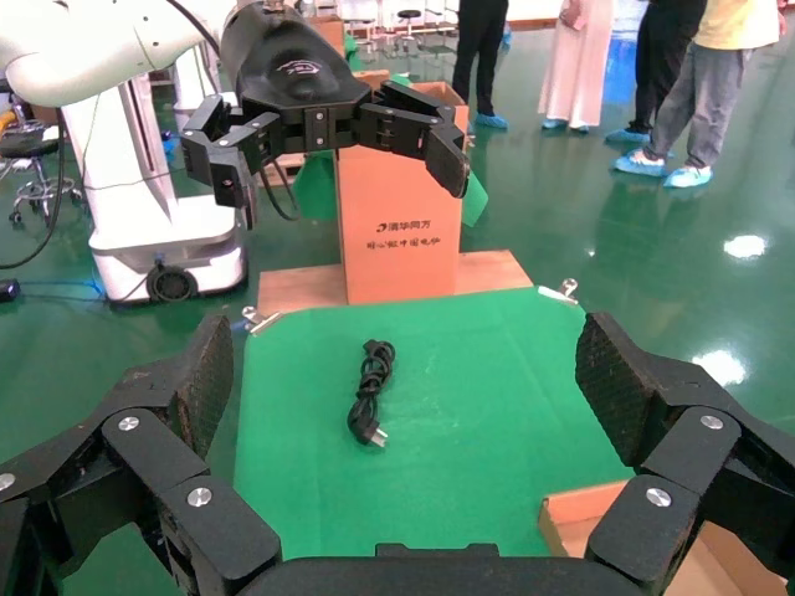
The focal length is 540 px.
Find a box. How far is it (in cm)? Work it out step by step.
Position in the image: (398, 211)
Endpoints: (340, 226), (460, 220)
Apparent size = √((460 - 340)² + (226 - 220)²) = 120 px
Real size ≈ 41.2 cm
Distance from the camera = focal length · real size / apparent size = 540 · 41.2 / 120 = 185.4 cm
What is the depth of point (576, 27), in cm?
368.9
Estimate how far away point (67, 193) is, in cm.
344.9
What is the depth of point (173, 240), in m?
2.177
